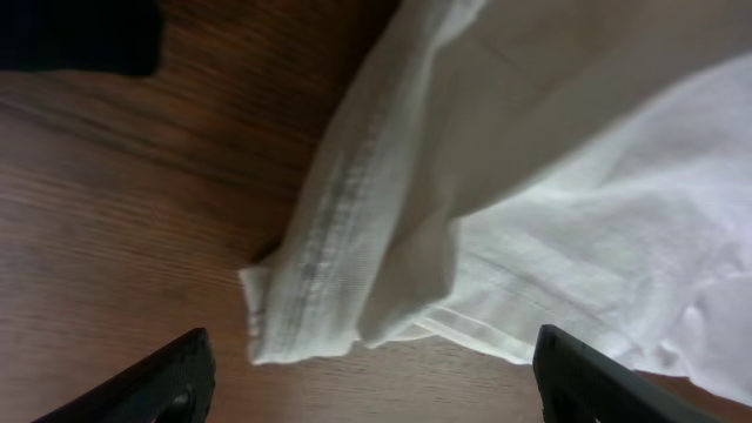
- in the photo, which way should the gripper shift sideways to get in line with the white fabric at <525, 200>?
- Right.
- The cloth at <98, 35> is the target. Which way does the white fabric at <525, 200> have to move in the image to reach it, right or left?
- Left.
- Relative to where the white fabric at <525, 200> is in the frame, is the cloth at <98, 35> up or down?
- Up.
- Toward the cloth at <98, 35>: does the white fabric at <525, 200> go closer to the camera or farther from the camera?
- Closer.
